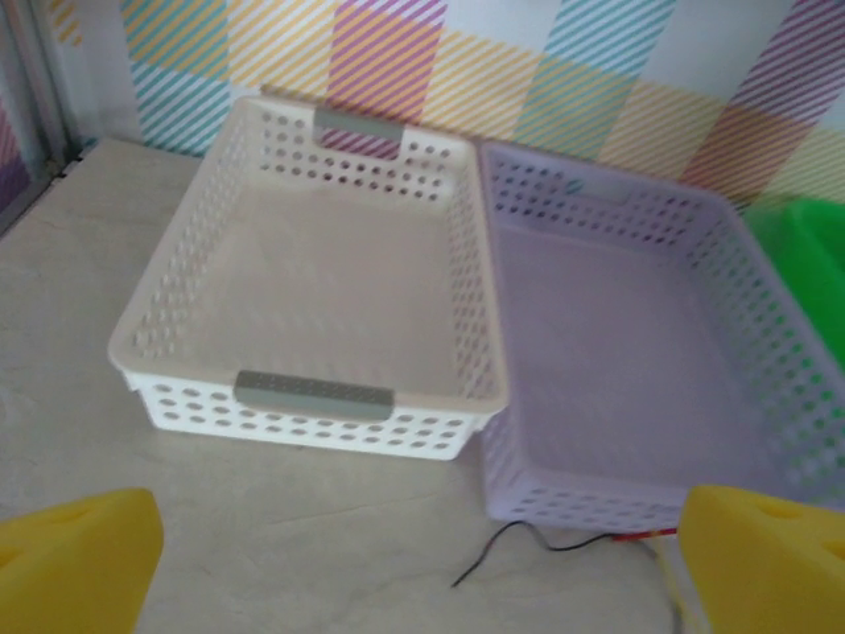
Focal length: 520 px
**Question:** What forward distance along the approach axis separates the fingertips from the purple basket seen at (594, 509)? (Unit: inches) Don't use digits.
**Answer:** six inches

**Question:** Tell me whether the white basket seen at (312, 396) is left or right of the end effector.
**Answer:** left

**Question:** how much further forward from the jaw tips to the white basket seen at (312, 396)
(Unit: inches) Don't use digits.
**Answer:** six inches

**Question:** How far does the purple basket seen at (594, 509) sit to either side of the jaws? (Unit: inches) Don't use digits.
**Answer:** right four inches

